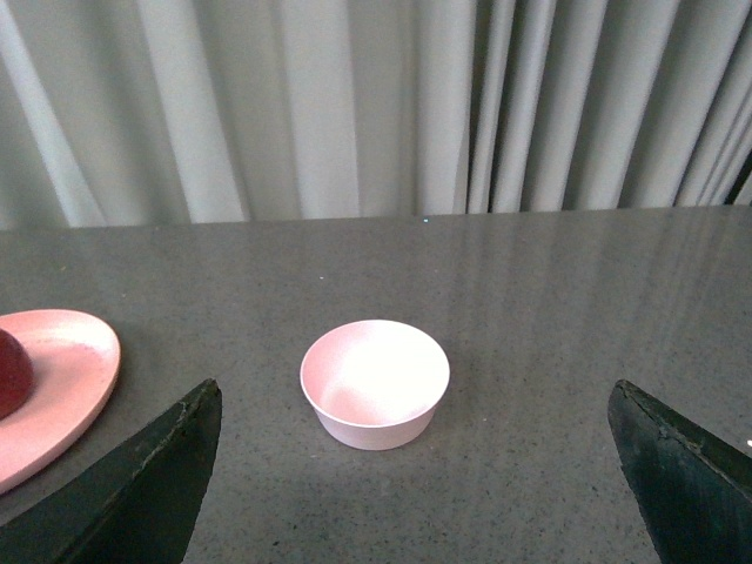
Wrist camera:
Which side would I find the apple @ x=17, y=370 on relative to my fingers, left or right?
left
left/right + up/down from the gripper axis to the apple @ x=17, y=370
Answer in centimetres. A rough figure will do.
left: 32 cm; down: 19 cm
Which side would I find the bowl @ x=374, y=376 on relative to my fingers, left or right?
left
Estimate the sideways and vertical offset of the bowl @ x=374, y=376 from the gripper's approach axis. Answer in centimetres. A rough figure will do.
left: 1 cm; down: 22 cm
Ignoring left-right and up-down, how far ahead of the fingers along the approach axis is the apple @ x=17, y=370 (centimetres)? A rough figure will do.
about 23 cm
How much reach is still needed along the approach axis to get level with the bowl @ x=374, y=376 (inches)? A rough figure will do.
about 10 in
